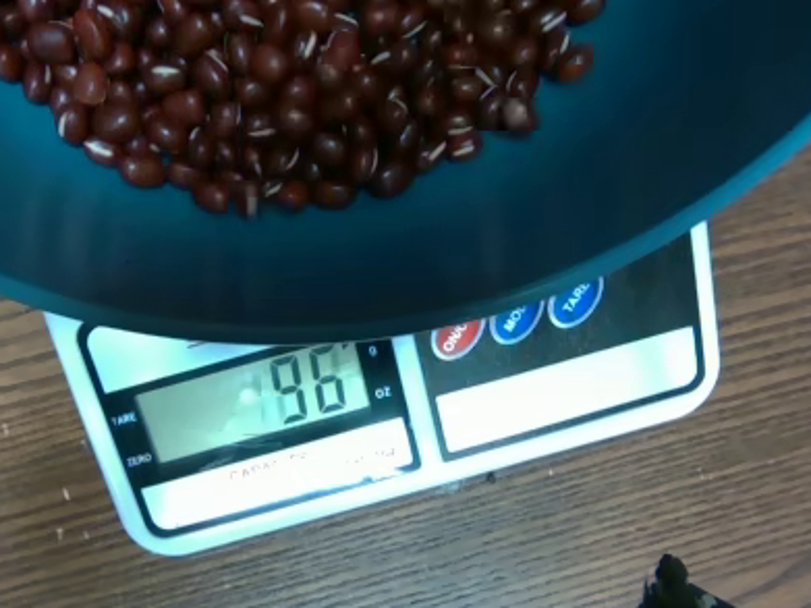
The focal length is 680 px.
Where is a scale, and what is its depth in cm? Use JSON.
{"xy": [256, 436], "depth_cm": 16.1}
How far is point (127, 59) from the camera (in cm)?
11.7
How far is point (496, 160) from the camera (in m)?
0.121
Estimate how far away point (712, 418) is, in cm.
18.4
